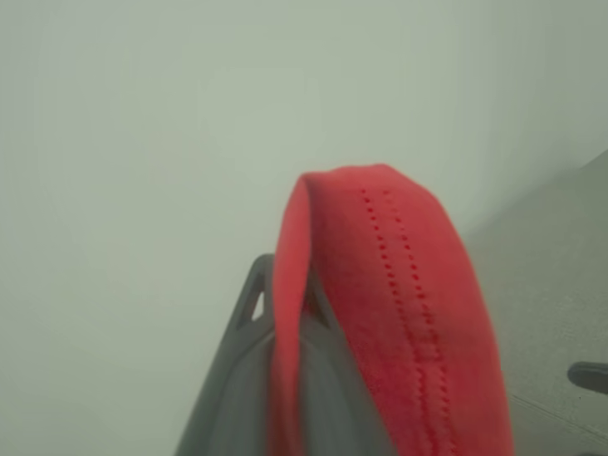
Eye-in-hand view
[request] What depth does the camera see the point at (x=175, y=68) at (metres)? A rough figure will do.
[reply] 0.50m
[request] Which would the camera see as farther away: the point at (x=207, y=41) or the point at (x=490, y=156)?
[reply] the point at (x=490, y=156)
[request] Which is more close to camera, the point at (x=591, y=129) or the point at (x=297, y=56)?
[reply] the point at (x=297, y=56)
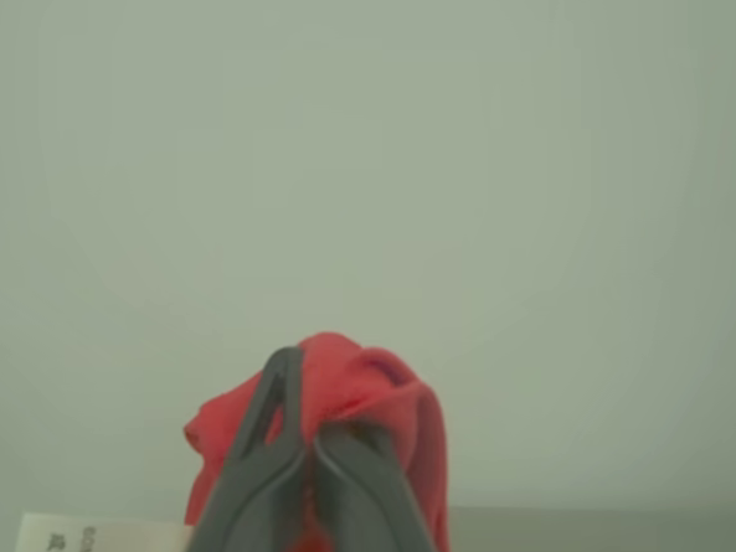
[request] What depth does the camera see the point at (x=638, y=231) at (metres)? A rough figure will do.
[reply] 0.69m
